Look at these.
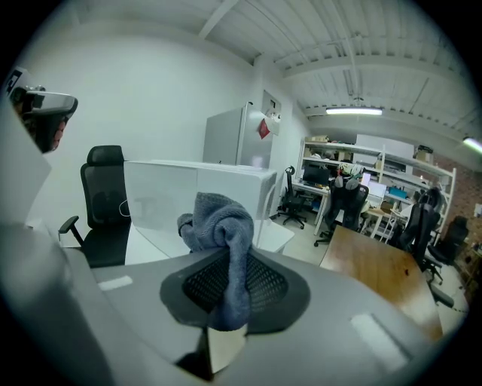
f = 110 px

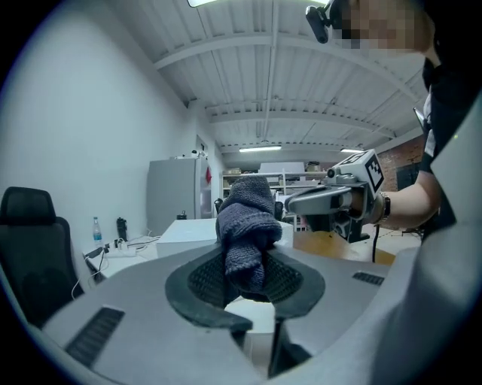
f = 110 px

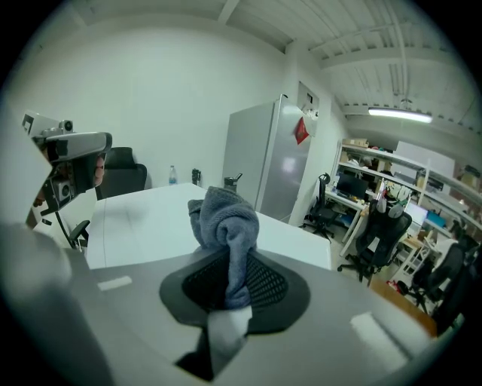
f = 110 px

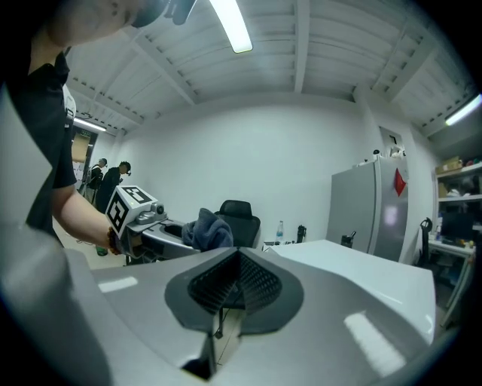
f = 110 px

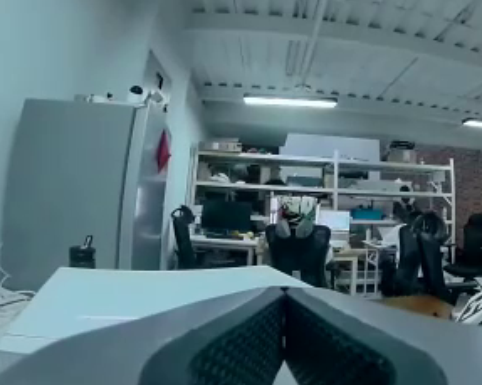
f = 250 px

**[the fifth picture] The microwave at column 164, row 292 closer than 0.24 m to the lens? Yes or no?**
no

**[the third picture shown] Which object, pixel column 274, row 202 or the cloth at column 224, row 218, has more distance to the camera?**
pixel column 274, row 202

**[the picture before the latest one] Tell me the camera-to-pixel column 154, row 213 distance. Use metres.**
0.18

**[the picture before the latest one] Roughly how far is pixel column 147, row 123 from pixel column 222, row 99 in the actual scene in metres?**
2.02

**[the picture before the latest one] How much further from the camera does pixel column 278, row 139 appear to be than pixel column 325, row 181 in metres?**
0.18

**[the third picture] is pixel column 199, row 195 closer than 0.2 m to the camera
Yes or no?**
no

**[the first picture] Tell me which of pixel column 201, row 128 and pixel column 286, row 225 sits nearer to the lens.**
pixel column 201, row 128

